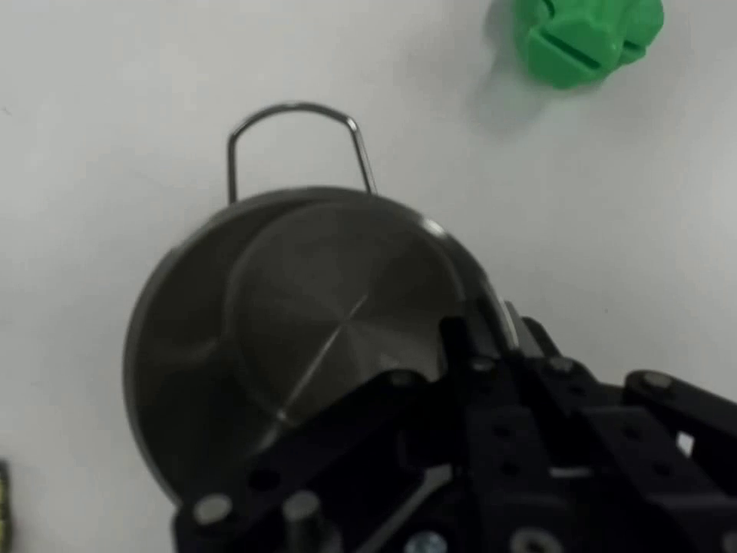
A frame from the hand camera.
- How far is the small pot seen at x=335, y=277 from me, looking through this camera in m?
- Approximately 0.192 m
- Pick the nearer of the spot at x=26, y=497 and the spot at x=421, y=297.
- The spot at x=421, y=297
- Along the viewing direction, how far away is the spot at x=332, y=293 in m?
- Approximately 0.194 m
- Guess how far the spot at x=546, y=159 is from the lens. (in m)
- Approximately 0.248 m
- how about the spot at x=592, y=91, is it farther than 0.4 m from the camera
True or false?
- False
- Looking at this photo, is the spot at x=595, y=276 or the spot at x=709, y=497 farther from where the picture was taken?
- The spot at x=595, y=276
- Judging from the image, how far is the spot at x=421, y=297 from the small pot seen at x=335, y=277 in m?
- Approximately 0.030 m
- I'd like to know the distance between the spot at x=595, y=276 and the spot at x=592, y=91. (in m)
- Approximately 0.082 m
